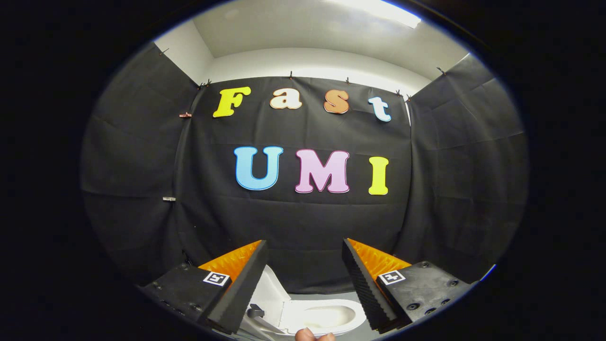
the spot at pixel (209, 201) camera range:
0.902 metres.
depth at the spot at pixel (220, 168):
0.943 metres.
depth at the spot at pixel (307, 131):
1.063 metres.
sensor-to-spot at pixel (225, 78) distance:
1.045 metres.
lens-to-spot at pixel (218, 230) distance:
0.907 metres.
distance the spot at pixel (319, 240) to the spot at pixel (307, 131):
0.878 metres.
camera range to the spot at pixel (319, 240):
0.973 metres.
